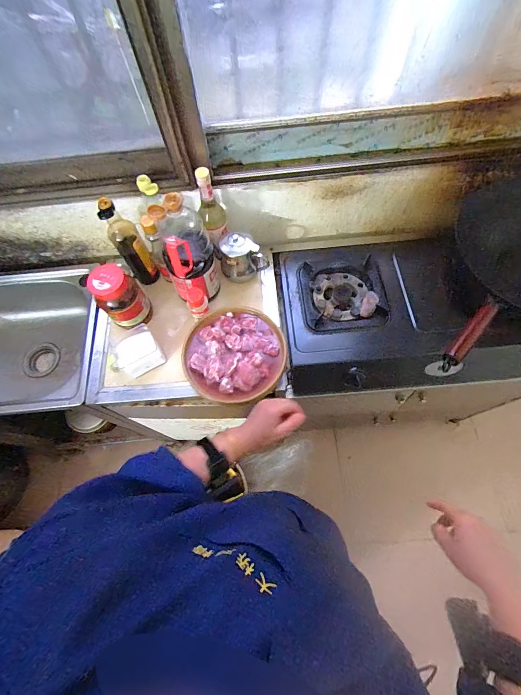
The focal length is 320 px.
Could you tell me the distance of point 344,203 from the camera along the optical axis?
83.4 cm

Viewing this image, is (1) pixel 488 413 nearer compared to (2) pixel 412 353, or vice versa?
(2) pixel 412 353

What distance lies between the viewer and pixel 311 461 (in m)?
1.355

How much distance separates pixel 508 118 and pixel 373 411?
97.3 cm

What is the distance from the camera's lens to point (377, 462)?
144.7 cm

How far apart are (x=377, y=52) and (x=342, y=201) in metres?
0.361

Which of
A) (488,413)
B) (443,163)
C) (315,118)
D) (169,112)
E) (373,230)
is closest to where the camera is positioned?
(169,112)

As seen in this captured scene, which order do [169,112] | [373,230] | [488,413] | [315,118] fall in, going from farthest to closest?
[488,413] > [373,230] > [315,118] > [169,112]

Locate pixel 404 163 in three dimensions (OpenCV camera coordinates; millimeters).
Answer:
(335, -429, 753)

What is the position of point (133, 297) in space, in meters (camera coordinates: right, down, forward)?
(-0.296, -0.116, 0.755)

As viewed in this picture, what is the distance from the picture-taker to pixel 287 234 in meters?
0.919

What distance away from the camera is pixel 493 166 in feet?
2.572

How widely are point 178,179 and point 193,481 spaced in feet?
2.003

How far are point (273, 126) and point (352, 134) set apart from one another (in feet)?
0.594

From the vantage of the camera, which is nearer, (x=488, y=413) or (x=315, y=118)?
(x=315, y=118)

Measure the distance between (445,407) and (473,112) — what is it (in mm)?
1109

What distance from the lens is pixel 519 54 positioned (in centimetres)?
61.9

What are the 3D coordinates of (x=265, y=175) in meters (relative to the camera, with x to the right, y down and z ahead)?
(0.013, -0.415, 0.780)

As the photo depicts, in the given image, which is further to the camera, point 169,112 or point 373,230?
point 373,230

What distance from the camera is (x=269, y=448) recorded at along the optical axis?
1.352 metres

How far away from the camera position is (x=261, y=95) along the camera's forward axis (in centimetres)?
77.9

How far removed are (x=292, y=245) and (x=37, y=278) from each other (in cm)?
72.3

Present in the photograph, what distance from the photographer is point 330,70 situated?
0.805 metres
